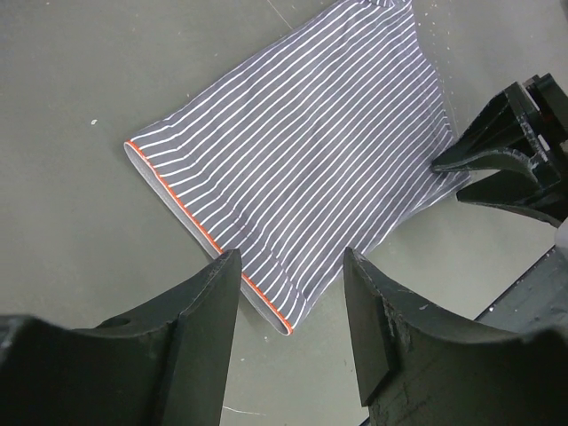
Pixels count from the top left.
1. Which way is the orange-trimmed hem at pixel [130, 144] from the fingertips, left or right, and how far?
For the orange-trimmed hem at pixel [130, 144]: 3.9 in left.
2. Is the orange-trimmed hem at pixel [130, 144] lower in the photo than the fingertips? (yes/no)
No.
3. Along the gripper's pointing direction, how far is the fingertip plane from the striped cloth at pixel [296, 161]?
Roughly 4.8 in ahead of the tips.
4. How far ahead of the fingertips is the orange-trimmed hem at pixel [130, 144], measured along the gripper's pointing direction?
3.5 in.
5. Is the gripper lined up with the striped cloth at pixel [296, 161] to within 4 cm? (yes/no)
no
